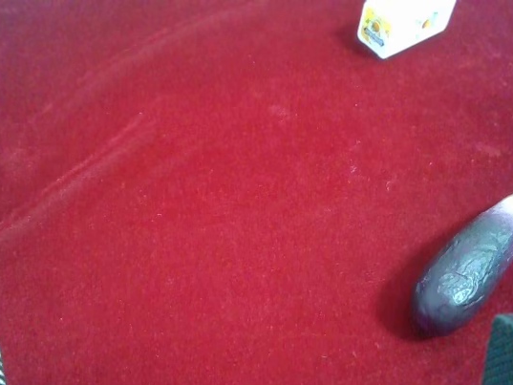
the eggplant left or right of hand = right
